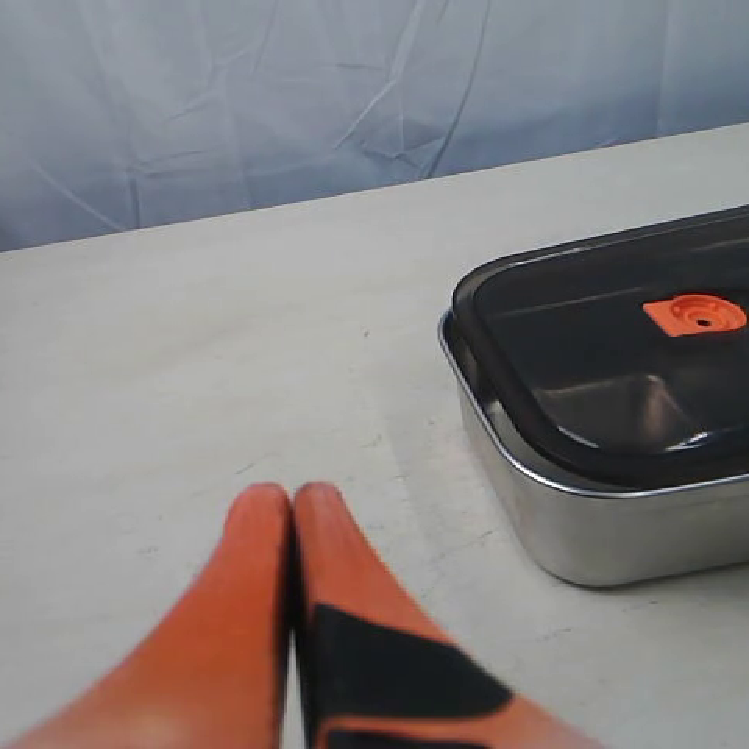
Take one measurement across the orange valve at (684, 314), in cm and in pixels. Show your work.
Physical size: about 3.6 cm
Edge pixels: (652, 318), (742, 309)
Apparent size = sqrt((742 - 652)^2 + (318 - 309)^2) = 90 px
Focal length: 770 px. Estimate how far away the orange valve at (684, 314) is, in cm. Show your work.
Distance from the camera = focal length * physical size / apparent size = 770 * 3.6 / 90 = 30.8 cm
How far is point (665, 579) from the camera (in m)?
0.305
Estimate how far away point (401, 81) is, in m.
0.698
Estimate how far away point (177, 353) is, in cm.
49.9
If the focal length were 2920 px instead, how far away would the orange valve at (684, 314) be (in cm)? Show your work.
Distance from the camera = focal length * physical size / apparent size = 2920 * 3.6 / 90 = 116.8 cm
